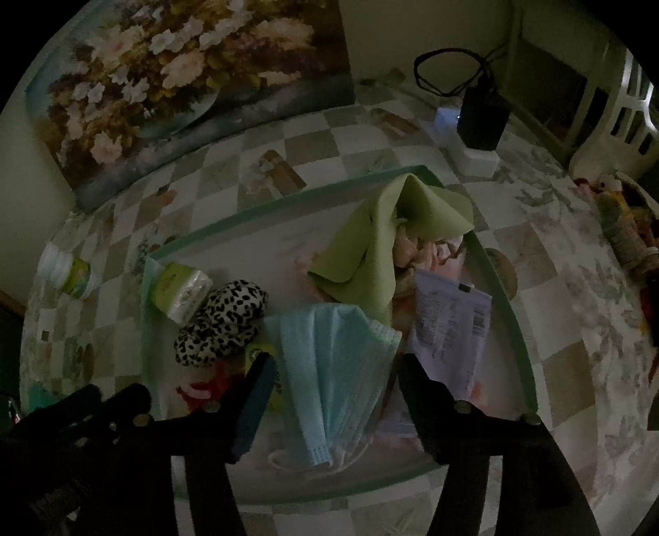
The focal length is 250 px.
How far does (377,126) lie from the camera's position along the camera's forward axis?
0.284 metres

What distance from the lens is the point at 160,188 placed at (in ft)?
0.993

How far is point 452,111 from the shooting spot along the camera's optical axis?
25.2 cm

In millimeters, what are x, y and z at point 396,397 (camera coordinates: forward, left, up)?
(127, -34, -58)

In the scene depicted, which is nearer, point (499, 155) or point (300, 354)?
point (300, 354)

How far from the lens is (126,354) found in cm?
20.7

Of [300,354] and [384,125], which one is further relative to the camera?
[384,125]

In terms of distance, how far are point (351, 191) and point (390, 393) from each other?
0.177 meters

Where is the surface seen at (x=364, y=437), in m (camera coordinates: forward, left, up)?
(0.129, -0.018, -0.086)

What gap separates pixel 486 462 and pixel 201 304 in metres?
0.211

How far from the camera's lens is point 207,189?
0.905 ft

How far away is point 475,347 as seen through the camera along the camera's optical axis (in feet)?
0.441

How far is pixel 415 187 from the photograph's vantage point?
0.147 m

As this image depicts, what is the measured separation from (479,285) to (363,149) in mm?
202

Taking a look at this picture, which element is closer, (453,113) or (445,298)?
(445,298)

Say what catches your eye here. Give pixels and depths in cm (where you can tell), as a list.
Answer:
- leopard-print scrunchie (223,322): 15.6 cm
- flower painting (177,83)
- mask (330,371): 12.6 cm
- black adapter (480,120): 18.5 cm
- tissue pack (181,293): 17.3 cm
- green cloth (383,248): 13.7 cm

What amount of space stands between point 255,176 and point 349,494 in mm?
321

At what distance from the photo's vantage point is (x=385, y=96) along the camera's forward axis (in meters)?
0.322
